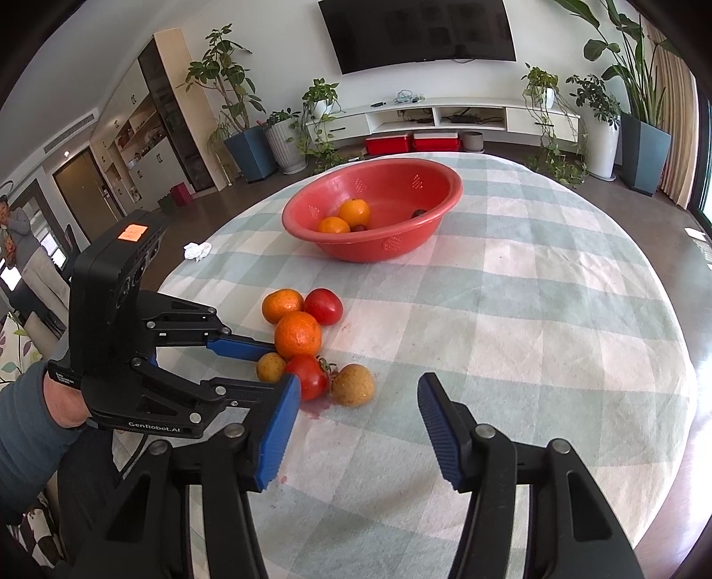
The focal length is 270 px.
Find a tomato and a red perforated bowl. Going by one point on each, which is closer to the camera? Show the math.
Tomato: at (322, 302), depth ≈ 21.6 cm
Red perforated bowl: at (396, 188), depth ≈ 33.5 cm
Compare the depths: 21.6 < 33.5
Closer: tomato
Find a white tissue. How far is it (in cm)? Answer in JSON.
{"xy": [196, 252], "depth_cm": 37.9}
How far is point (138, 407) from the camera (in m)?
0.113
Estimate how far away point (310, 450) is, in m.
0.161
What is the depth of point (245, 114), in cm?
194.9
